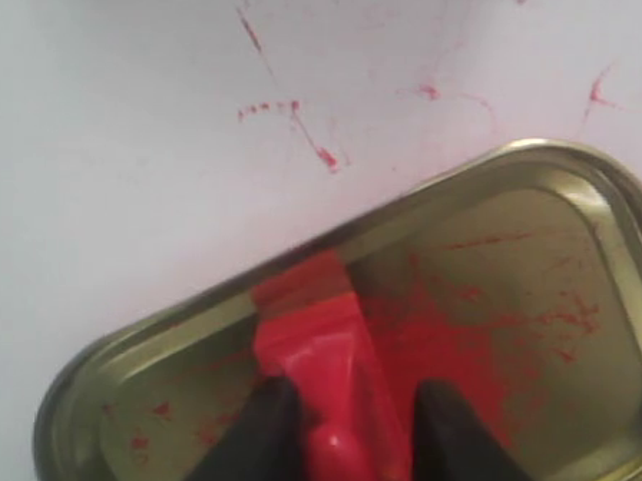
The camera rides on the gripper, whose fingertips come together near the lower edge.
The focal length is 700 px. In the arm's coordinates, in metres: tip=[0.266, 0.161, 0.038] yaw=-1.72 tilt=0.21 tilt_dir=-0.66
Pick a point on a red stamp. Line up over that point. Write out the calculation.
Red stamp: pixel (321, 351)
Spot straight below the gripper: (351, 465)
Offset right in the picture ≈ -0.005 m
Offset up in the picture ≈ 0.018 m
Picture right, in the arm's axes = (cos(yaw), sin(yaw)) = (cos(-1.72), sin(-1.72)) = (-0.149, -0.989)
Picture up, in the arm's axes = (-sin(yaw), cos(yaw)) = (0.989, -0.149)
Move = offset right × picture right + offset up × picture up = -0.005 × (-0.149, -0.989) + 0.018 × (0.989, -0.149) = (0.019, 0.002) m
Goal = tip + move = (0.266, 0.161) + (0.019, 0.002) = (0.285, 0.163) m
Distance to move = √(0.019² + 0.002²) = 0.019 m
Lined up already (within 0.02 m)? 0.019 < 0.02, so yes
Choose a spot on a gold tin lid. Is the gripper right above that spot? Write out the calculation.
Gold tin lid: pixel (586, 292)
Spot straight below the gripper: (351, 465)
Offset right in the picture ≈ 0.057 m
Offset up in the picture ≈ 0.023 m
Picture right, in the arm's axes = (cos(yaw), sin(yaw)) = (cos(-1.72), sin(-1.72)) = (-0.149, -0.989)
Picture up, in the arm's axes = (-sin(yaw), cos(yaw)) = (0.989, -0.149)
Move = offset right × picture right + offset up × picture up = 0.057 × (-0.149, -0.989) + 0.023 × (0.989, -0.149) = (0.014, -0.060) m
Goal = tip + move = (0.266, 0.161) + (0.014, -0.060) = (0.280, 0.101) m
Distance to move = √(0.014² + (-0.060)²) = 0.062 m
Lined up (within 0.02 m)? 0.062 ≥ 0.02, so no
